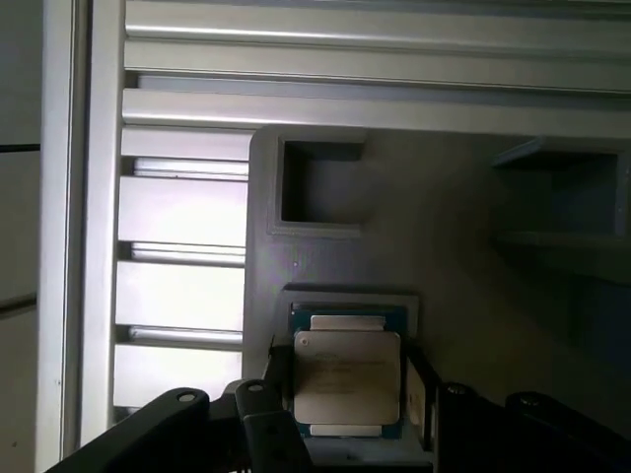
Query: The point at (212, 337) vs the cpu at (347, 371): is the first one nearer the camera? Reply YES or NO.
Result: NO
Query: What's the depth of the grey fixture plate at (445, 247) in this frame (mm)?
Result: Looks like 172 mm.
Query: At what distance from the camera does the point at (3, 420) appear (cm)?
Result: The point at (3, 420) sits about 104.8 cm away.
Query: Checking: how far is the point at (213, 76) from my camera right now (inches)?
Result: Estimated at 7.0 in.
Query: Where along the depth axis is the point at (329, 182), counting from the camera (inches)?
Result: It's 6.8 in away.
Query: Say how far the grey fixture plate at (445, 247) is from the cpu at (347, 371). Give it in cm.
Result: About 6.8 cm apart.
